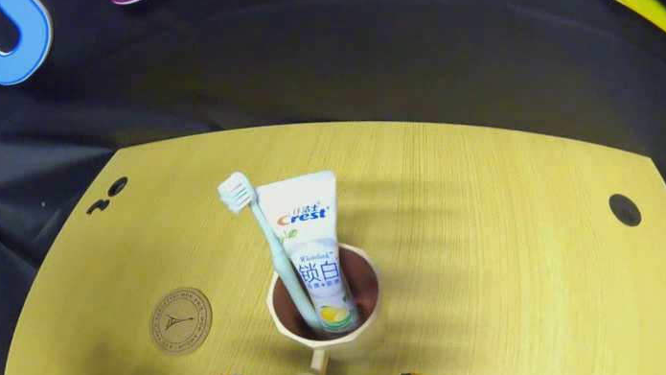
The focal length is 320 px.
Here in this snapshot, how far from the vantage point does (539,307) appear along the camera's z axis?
228 millimetres

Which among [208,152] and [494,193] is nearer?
[494,193]

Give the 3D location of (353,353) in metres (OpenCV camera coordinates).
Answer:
(0.017, 0.145, 0.207)

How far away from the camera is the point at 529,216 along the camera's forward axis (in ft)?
0.998

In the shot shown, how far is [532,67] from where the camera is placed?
0.277 m

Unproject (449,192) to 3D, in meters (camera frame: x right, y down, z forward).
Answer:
(0.140, 0.002, 0.351)

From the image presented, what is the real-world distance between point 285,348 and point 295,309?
82 mm

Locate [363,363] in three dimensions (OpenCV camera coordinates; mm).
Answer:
(30, 174, 229)

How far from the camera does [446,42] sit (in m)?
0.287

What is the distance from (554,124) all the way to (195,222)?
1.753 ft

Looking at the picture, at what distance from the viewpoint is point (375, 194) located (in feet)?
1.222

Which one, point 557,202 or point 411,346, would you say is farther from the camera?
point 557,202

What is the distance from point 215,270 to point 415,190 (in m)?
0.266

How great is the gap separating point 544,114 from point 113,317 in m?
0.670

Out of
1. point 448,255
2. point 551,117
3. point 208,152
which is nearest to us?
point 448,255

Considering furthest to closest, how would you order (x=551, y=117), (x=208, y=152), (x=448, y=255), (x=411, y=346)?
(x=208, y=152) → (x=551, y=117) → (x=448, y=255) → (x=411, y=346)

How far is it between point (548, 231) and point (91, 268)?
0.676 meters

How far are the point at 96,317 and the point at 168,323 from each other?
160 mm

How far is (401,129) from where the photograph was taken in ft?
1.474

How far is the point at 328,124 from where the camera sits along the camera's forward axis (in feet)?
1.622

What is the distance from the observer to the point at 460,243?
0.983ft

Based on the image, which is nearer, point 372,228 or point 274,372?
point 274,372

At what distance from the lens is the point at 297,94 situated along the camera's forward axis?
1.359 feet
